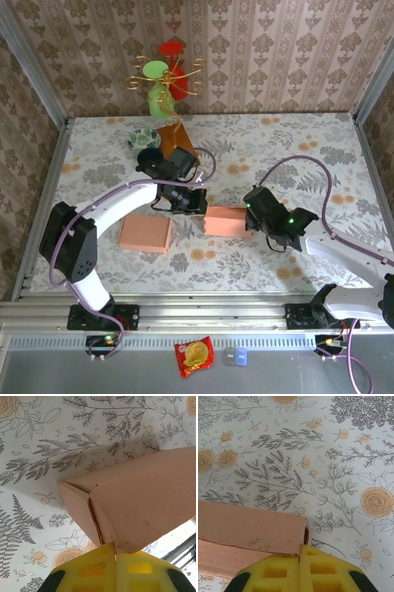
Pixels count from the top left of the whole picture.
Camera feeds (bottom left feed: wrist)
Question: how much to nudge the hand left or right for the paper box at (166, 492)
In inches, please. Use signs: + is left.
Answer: -1.4

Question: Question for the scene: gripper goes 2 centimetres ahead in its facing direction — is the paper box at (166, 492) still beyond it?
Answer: yes

